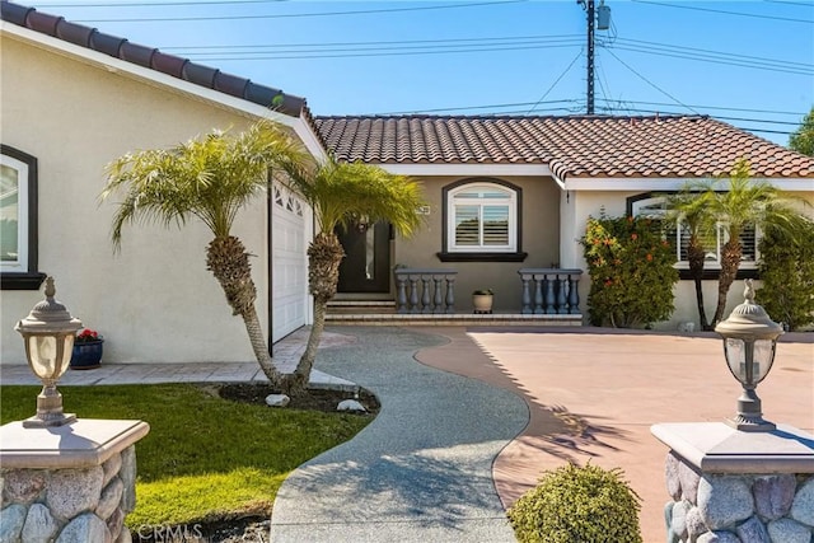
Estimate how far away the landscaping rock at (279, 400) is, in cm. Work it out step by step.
Opposite edges: (265, 399), (290, 399)
Real size: about 27.3 cm
Apparent size = 290 - 265 = 25 px
Focal length: about 590 px
Distance from the camera = focal length * real size / apparent size = 590 * 27.3 / 25 = 644.3 cm
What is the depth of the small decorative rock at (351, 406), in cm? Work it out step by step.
Opposite edges: (336, 408), (367, 410)
Real size: about 32.7 cm
Apparent size = sqrt((367 - 336)^2 + (410 - 408)^2) = 31 px
Distance from the camera = focal length * real size / apparent size = 590 * 32.7 / 31 = 622.4 cm
